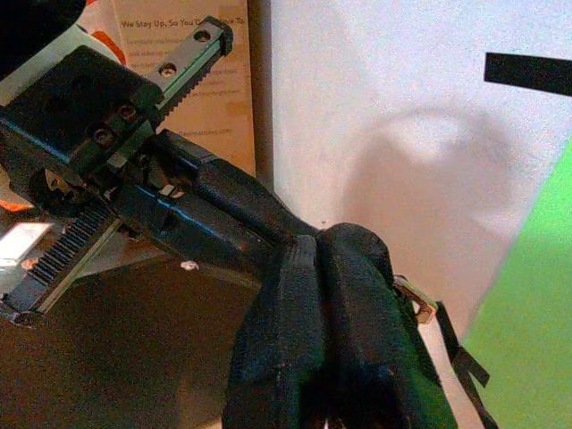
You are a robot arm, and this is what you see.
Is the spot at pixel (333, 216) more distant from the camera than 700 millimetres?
no
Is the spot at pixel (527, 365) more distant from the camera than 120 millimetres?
yes
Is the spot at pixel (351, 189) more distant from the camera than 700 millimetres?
no
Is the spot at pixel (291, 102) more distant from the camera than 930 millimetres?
no
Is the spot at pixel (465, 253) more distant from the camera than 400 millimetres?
no
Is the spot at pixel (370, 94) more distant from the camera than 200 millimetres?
yes
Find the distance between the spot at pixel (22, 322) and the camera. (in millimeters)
approximately 114 millimetres
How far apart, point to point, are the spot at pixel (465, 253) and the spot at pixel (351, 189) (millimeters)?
approximately 167 millimetres
